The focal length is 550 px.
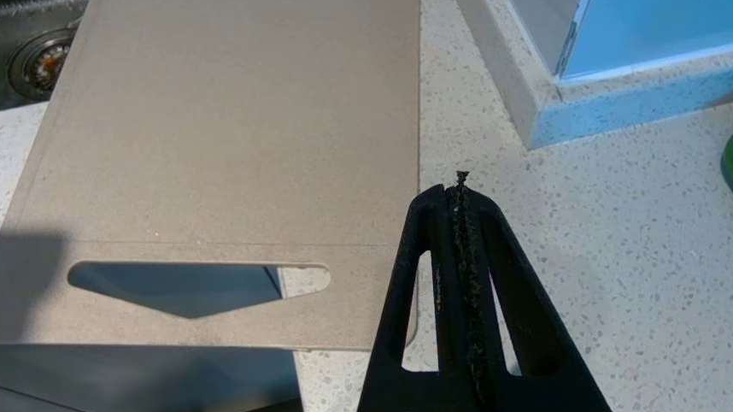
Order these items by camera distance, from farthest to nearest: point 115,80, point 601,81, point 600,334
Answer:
point 115,80 > point 601,81 > point 600,334

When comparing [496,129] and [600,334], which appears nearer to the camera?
[600,334]

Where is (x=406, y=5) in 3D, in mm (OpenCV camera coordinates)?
(31, -150, 412)

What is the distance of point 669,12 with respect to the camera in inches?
11.31

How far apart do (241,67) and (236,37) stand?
0.095 feet

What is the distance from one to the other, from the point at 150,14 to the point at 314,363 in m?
0.295

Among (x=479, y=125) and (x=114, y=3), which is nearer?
(x=479, y=125)

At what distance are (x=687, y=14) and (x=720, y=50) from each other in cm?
5.3

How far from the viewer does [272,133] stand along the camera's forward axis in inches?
14.33

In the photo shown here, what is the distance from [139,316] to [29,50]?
22.74 inches

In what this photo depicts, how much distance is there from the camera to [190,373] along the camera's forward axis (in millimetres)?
746

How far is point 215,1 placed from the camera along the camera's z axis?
0.425 metres

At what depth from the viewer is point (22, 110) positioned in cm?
39.6

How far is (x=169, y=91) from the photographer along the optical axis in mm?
387

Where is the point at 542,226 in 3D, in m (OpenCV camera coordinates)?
(0.106, 0.012, 0.322)

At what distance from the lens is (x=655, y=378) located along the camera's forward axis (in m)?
0.271

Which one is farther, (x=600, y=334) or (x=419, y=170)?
(x=419, y=170)

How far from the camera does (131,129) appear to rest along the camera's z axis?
1.228 feet

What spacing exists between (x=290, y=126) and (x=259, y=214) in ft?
0.217

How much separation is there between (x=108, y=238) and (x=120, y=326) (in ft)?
0.191

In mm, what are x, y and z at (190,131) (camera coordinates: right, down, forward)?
(-115, -49, 370)

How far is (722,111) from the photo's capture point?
35.2 centimetres

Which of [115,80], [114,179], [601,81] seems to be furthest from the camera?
[115,80]
